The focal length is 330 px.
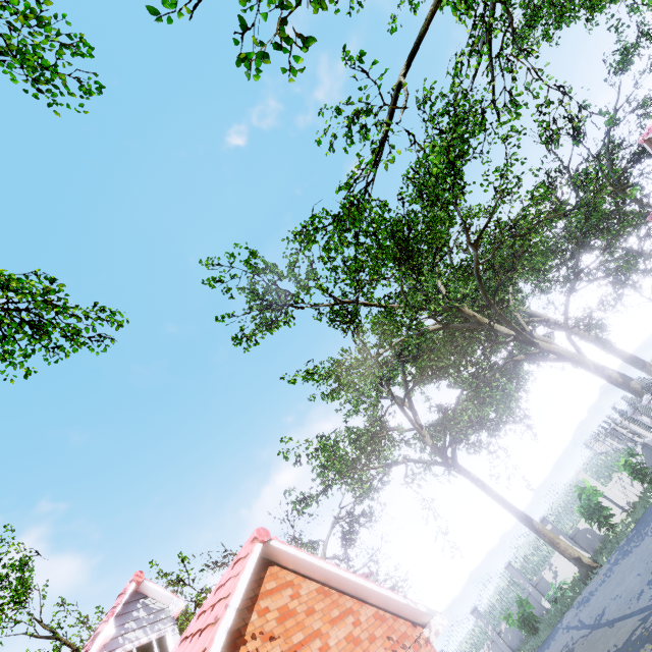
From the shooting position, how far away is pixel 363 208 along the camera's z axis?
9.29 m

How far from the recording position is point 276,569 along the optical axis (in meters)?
5.70

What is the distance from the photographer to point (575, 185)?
484 inches

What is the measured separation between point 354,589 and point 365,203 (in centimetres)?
875

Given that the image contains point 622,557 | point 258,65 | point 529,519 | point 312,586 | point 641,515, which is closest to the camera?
point 258,65

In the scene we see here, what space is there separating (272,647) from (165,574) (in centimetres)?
1778

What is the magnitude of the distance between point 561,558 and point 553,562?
0.48 metres

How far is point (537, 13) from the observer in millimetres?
23766

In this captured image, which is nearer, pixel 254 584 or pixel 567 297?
pixel 254 584

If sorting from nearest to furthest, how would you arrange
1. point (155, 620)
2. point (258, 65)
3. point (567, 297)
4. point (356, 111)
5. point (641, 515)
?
point (258, 65), point (356, 111), point (155, 620), point (641, 515), point (567, 297)

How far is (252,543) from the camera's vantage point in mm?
5621

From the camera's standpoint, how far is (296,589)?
5.59m

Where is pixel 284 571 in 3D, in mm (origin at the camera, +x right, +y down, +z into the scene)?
(-732, 4345, 5781)

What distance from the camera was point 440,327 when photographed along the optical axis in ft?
63.5

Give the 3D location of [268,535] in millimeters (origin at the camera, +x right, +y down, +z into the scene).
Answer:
(-1022, 3718, 5789)

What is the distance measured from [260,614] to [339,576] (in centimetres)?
180

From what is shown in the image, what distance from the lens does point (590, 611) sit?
484 inches

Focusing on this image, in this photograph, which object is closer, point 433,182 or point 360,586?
point 360,586

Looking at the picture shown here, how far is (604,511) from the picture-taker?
15992mm

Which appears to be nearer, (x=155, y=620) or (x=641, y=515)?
(x=155, y=620)

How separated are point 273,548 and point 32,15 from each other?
11.2 meters

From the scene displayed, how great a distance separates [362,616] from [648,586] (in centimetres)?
987

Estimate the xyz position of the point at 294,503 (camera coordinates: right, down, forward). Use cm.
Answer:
(-147, 844, 1547)
